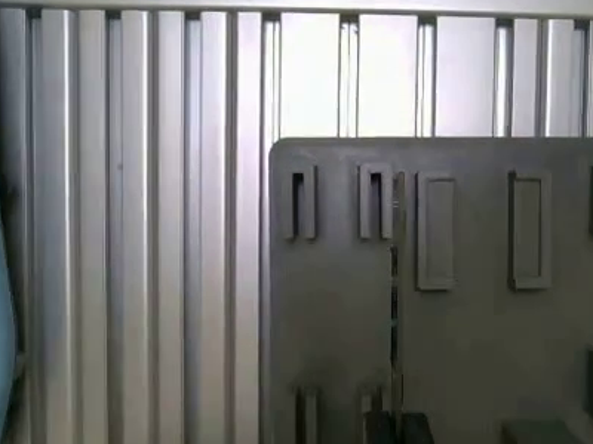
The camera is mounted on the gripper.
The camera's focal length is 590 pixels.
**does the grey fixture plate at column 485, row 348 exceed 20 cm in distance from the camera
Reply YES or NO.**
YES

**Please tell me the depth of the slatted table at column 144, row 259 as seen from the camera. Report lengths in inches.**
around 12.0 in

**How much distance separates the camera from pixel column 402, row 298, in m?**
around 0.288 m

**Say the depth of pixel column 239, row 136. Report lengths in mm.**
around 303 mm

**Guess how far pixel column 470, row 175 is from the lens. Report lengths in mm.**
around 286 mm

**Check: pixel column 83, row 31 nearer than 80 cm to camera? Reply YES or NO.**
YES

